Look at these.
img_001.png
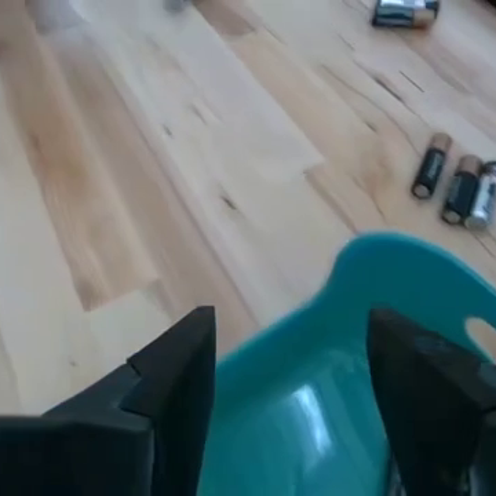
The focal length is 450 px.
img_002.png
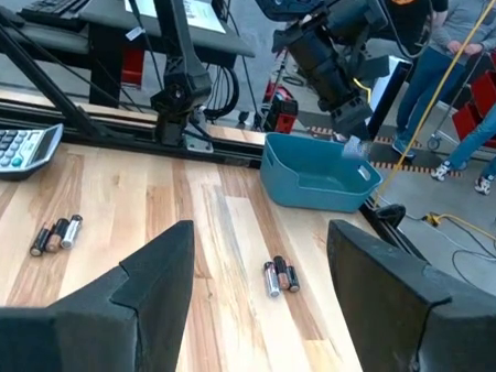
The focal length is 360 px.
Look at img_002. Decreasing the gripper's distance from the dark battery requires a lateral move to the left.
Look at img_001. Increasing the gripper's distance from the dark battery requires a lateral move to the left.
